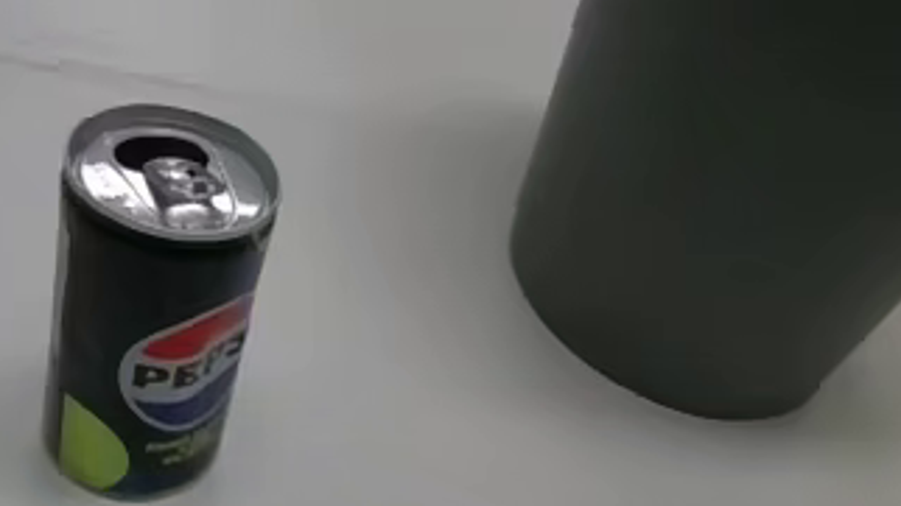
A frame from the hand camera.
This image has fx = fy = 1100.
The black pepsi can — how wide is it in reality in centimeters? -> 5.0 cm
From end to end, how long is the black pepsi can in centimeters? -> 11.2 cm
